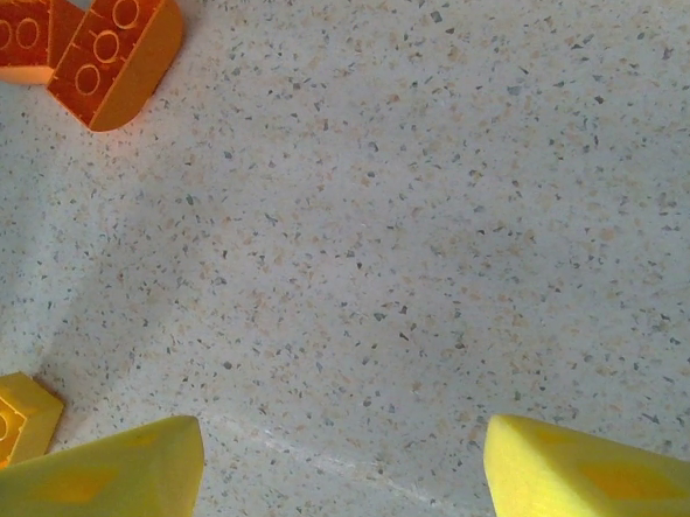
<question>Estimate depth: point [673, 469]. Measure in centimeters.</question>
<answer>6.7cm</answer>
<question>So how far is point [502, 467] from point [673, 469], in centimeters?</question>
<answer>2.7cm</answer>
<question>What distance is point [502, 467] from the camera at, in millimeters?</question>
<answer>84mm</answer>
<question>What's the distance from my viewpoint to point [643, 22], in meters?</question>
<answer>0.151m</answer>
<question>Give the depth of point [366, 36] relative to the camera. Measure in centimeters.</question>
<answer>17.7cm</answer>
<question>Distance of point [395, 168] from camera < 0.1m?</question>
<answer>Nope</answer>
